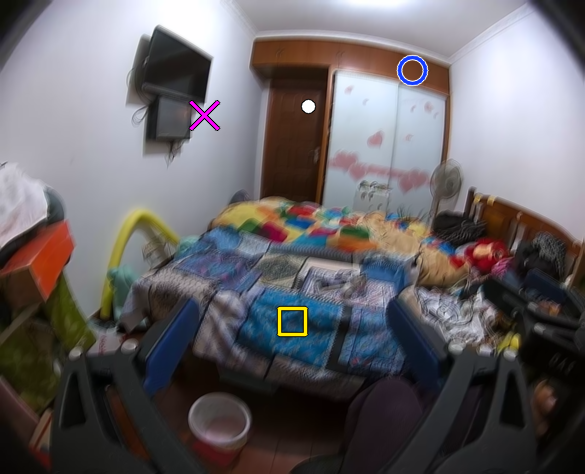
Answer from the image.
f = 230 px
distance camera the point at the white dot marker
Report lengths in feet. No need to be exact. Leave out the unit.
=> 9
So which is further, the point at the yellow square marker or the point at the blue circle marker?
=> point at the blue circle marker
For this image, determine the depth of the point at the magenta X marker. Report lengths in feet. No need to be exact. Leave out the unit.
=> 5
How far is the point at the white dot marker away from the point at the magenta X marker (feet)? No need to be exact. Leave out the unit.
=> 6
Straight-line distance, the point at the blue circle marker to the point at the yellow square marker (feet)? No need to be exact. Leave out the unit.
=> 10
